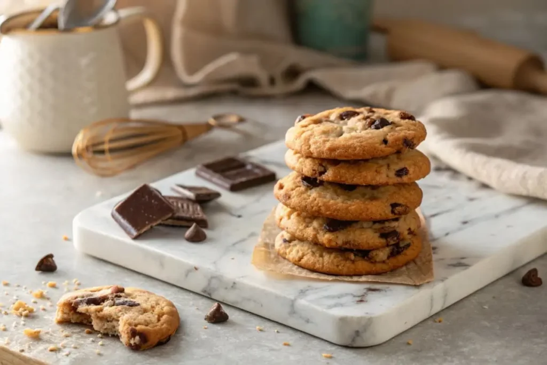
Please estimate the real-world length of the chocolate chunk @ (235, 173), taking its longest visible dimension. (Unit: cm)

5.1 cm.

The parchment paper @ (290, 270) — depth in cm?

67.7 cm.

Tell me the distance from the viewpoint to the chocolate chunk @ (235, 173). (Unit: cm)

81.5 cm.

